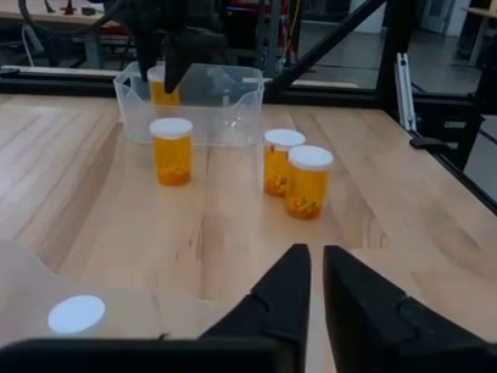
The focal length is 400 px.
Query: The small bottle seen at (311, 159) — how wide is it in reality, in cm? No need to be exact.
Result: 4 cm
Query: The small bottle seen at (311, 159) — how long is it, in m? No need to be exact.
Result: 0.08 m
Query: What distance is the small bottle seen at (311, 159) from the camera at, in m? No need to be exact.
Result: 0.39 m
